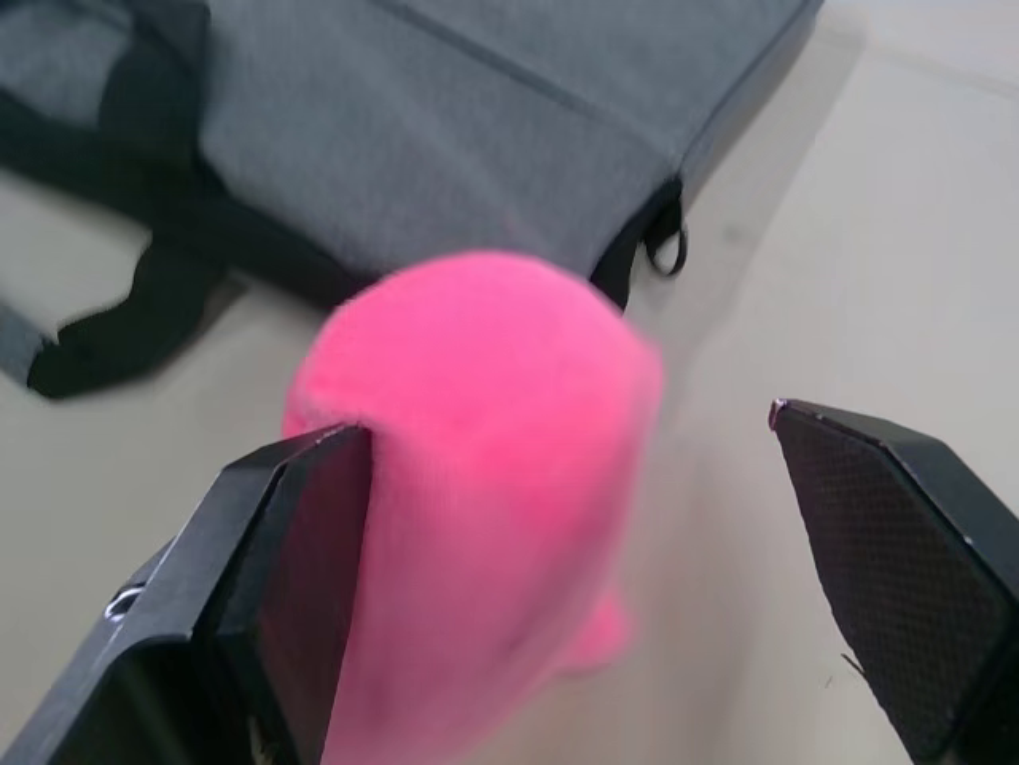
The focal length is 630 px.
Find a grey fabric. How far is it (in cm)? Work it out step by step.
Pixel: (408, 131)
Edges: (201, 137), (709, 137)
Size in the image = 709 - 201 = 508 px
Actual size ≈ 15.3 cm
Distance from the camera = focal length × actual size / size in the image = 630 × 15.3 / 508 = 19.0 cm
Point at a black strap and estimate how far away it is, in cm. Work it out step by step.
Pixel: (147, 335)
Edges: (55, 398), (201, 260)
Size in the image = √((201 - 55)² + (398 - 260)²) = 201 px
Actual size ≈ 6.0 cm
Distance from the camera = focal length × actual size / size in the image = 630 × 6.0 / 201 = 18.8 cm
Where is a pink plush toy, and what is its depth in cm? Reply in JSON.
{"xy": [503, 389], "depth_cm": 9.5}
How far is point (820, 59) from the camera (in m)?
0.27
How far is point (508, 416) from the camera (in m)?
0.09
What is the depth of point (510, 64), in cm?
19.6
